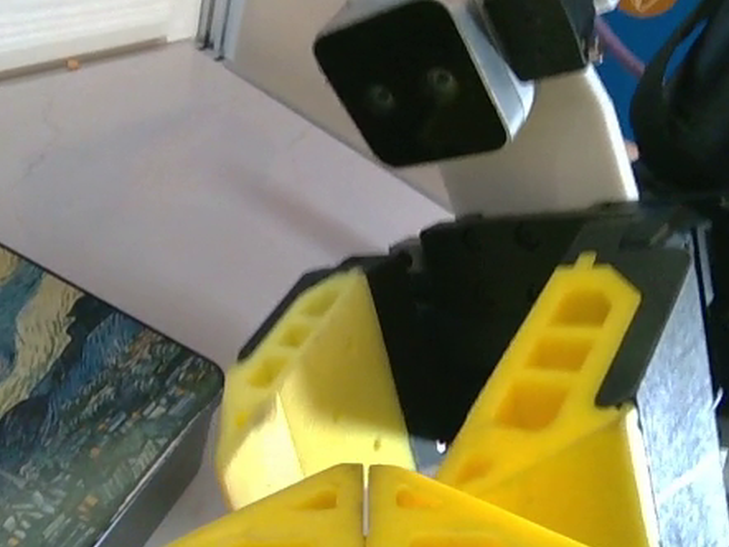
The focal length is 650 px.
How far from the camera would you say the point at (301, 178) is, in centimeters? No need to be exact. 65 centimeters.
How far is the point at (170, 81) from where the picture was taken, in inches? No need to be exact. I'd estimate 28 inches.
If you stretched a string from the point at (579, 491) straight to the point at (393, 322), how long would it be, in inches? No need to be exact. My estimate is 3 inches.
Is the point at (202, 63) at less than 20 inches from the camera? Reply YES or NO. NO
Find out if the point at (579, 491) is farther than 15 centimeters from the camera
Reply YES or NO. NO
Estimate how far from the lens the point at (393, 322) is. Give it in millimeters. Approximately 175 millimeters.
